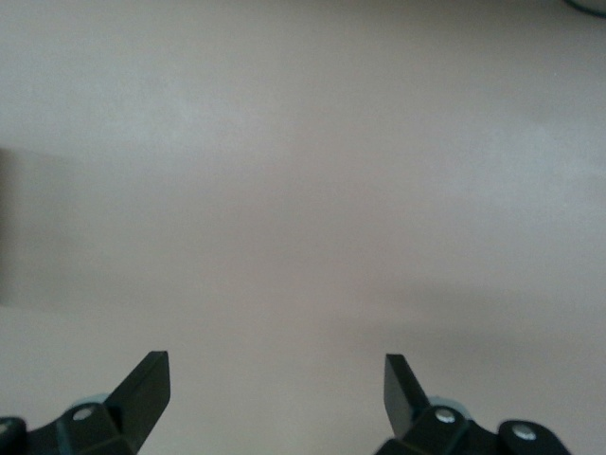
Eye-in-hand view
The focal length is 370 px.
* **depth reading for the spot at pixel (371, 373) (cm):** 59.0
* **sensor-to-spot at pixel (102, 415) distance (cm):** 10.7
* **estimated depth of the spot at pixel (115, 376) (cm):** 60.1
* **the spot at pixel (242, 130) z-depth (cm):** 55.2
